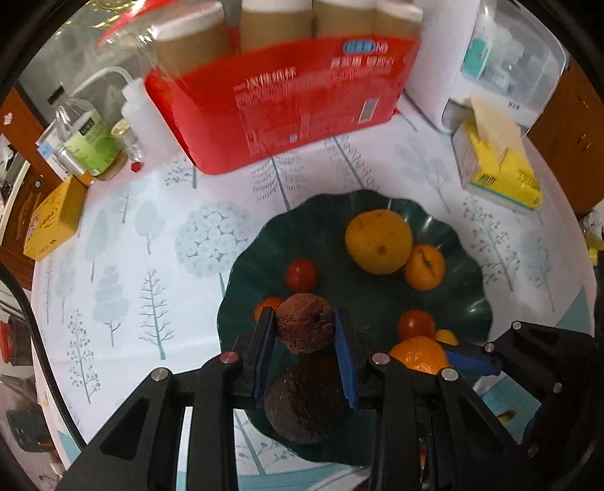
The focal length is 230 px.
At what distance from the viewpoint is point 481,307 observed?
162mm

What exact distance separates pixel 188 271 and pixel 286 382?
0.484 ft

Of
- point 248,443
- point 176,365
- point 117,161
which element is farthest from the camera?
point 117,161

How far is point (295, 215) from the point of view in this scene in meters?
0.201

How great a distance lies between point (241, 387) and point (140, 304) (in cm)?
20.3

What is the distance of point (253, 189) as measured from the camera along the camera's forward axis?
0.794 feet

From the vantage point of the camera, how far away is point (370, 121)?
25.7cm

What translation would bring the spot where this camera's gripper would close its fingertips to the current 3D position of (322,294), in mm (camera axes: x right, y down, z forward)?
(19, -3, 62)

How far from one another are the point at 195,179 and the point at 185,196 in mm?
26

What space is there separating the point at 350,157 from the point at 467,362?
0.239 meters

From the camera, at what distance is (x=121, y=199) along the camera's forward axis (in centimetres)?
25.4

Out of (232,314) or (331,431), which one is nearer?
(331,431)

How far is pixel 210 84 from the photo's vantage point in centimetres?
12.9

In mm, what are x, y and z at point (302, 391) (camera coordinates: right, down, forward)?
(1, 80, 121)

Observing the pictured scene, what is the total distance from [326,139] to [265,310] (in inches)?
9.26

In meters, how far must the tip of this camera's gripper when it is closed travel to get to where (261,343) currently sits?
0.047

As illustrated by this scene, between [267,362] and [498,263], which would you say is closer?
[267,362]

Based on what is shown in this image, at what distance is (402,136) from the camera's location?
0.266 m

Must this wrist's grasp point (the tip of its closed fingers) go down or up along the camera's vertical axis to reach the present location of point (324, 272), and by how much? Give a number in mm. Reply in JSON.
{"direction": "up", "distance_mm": 20}

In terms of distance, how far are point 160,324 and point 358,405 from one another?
0.678 feet

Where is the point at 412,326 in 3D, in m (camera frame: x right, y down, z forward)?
(0.085, 0.054, 0.157)

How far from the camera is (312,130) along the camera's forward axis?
23.6 centimetres

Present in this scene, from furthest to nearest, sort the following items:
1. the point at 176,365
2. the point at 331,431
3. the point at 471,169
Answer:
the point at 471,169
the point at 176,365
the point at 331,431

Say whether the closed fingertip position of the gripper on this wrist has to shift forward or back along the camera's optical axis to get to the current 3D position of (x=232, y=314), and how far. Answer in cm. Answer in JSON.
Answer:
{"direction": "forward", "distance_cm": 4.4}

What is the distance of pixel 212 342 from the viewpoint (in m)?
0.188

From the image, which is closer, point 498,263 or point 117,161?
point 498,263

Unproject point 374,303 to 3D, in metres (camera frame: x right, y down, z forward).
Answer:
(0.063, 0.040, 0.188)
